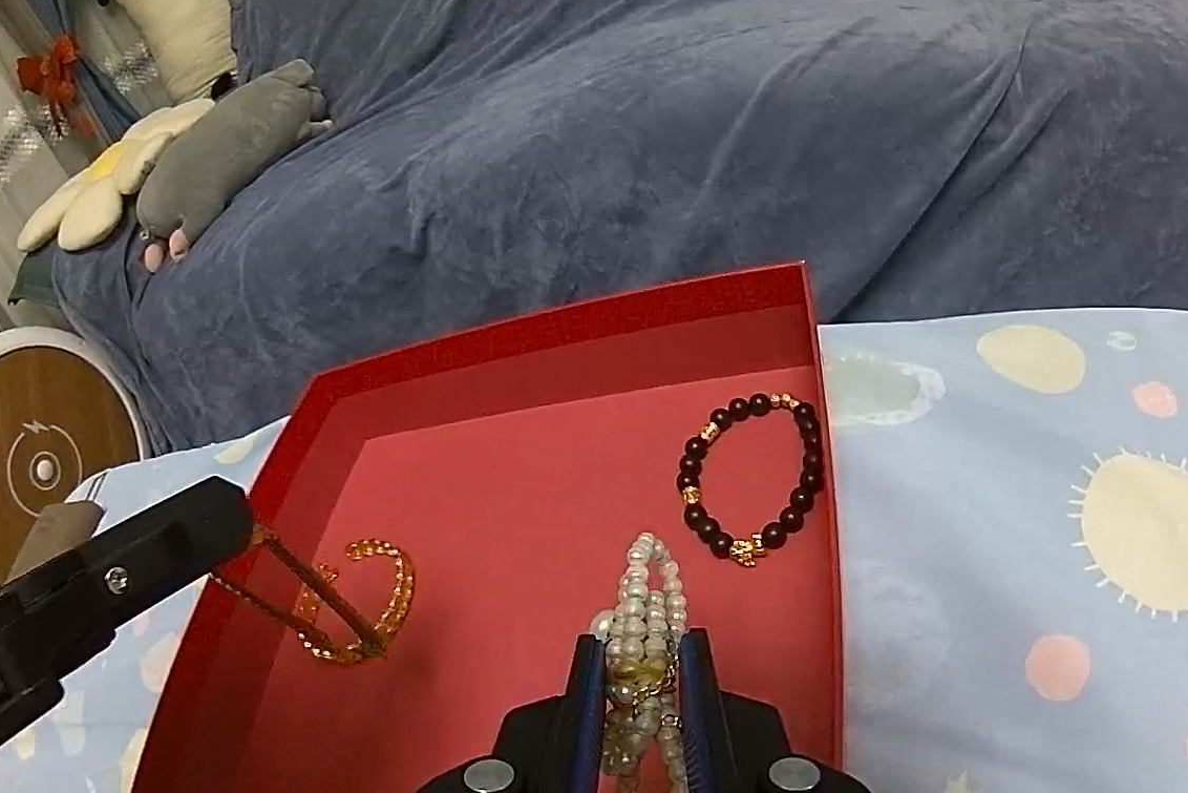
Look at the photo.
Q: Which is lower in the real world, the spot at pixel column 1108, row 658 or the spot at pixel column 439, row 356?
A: The spot at pixel column 1108, row 658
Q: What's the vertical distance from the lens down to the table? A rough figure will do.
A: 0.18 meters
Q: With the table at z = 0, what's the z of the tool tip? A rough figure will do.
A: 0.06 meters
